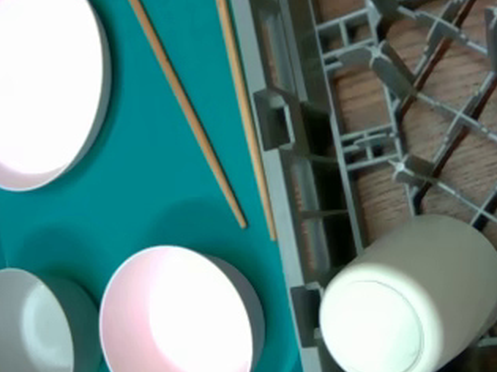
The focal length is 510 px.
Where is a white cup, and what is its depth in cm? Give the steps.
Pixel: (414, 300)
Edges: (368, 249), (457, 355)
Size in the image = √((457 - 368)² + (355 - 249)²) = 138 px
True size ≈ 5.8 cm
Depth = focal length × true size / size in the image = 510 × 5.8 / 138 = 21.4 cm
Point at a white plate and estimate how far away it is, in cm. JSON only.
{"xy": [29, 63], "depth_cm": 43.8}
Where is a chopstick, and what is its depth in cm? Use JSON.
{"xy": [186, 109], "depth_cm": 37.3}
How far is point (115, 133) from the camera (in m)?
0.409
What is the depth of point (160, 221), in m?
0.394
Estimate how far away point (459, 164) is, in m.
0.302
